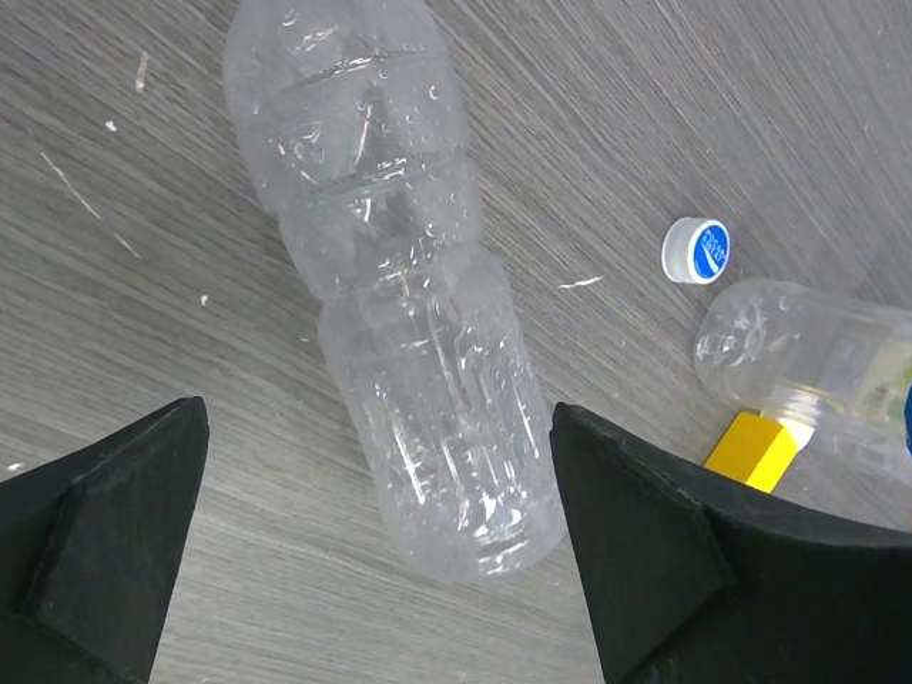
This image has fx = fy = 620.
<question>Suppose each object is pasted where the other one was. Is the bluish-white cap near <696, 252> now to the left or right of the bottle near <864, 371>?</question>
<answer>Right</answer>
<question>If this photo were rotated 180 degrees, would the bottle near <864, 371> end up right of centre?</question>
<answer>No</answer>
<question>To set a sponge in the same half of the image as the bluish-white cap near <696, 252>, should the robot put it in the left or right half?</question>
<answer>Right</answer>
